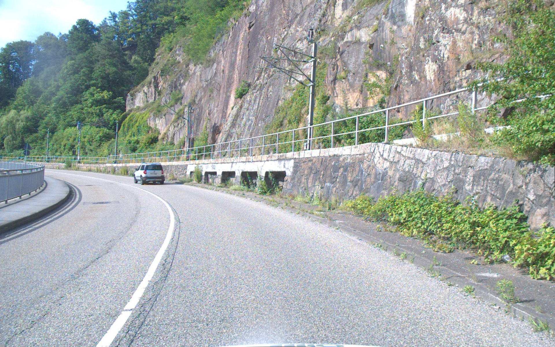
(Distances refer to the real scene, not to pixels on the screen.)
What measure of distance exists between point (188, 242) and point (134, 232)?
2.32 m

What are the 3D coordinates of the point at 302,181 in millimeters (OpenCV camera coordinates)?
(895, 466, 20618)

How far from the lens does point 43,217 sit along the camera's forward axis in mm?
16009

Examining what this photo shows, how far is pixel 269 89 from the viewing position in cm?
4851

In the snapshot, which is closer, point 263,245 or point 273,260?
point 273,260

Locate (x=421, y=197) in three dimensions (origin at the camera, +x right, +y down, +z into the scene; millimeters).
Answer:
(3092, 568, 10347)

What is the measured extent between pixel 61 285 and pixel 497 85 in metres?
7.45

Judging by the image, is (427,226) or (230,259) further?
(427,226)

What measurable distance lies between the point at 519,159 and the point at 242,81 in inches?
1991

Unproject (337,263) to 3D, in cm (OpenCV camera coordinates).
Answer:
(92, 149, 784)

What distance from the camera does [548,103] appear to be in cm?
672

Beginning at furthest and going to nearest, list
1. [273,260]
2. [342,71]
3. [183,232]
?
[342,71], [183,232], [273,260]

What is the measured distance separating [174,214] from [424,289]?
11.4 metres

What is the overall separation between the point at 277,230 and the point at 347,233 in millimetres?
1873

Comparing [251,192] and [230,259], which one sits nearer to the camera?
[230,259]

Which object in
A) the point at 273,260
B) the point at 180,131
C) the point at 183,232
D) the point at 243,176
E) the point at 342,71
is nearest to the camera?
the point at 273,260

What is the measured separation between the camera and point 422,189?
1119 centimetres

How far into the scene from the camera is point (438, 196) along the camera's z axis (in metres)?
10.5

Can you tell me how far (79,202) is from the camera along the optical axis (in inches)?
875

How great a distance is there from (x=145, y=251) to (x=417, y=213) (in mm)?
5863

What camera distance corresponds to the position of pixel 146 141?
76630 mm

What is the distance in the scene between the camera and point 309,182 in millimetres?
19811

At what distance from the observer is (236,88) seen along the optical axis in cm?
5774
